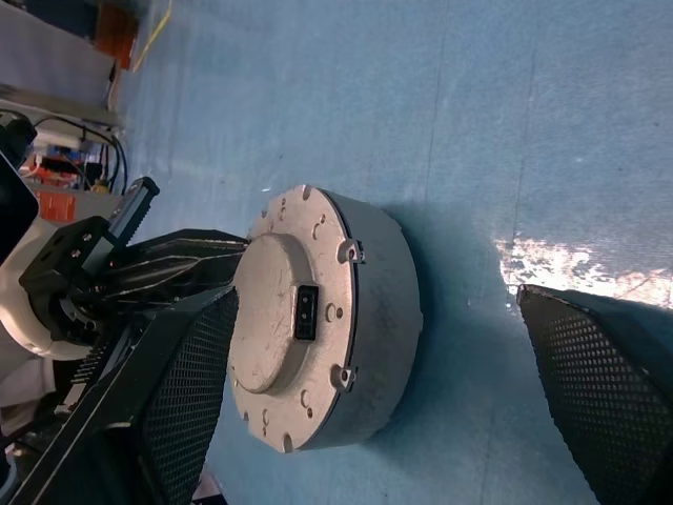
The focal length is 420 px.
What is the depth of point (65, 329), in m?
0.19
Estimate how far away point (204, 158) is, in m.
0.38
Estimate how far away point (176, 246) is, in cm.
17.3
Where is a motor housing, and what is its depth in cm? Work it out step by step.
Location: (384, 316)
Edge pixels: (317, 449), (336, 195)
Apparent size = sqrt((336 - 317)^2 + (449 - 195)^2) = 255 px
Physical size: about 8.4 cm
Distance from the camera = focal length * physical size / apparent size = 420 * 8.4 / 255 = 13.8 cm
